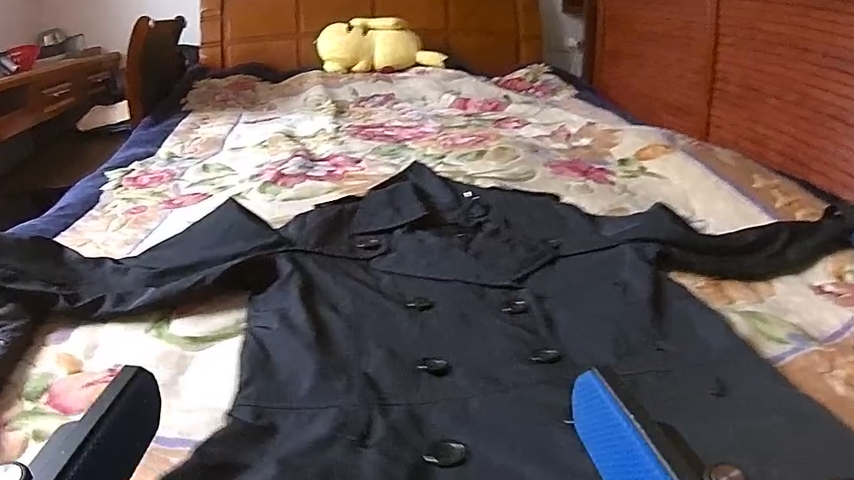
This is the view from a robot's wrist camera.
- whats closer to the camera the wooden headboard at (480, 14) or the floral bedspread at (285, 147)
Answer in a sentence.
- In this photo, of the wooden headboard at (480, 14) and the floral bedspread at (285, 147), the one closer to the camera is the floral bedspread.
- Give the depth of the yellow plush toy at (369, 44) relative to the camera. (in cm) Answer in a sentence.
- The yellow plush toy at (369, 44) appears at a camera distance of 162.6 centimeters.
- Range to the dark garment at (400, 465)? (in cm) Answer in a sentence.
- From the lens, the dark garment at (400, 465) is about 26.5 centimeters away.
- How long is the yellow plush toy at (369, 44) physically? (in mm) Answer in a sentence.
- Lengthwise, the yellow plush toy at (369, 44) comes in at around 371 millimeters.
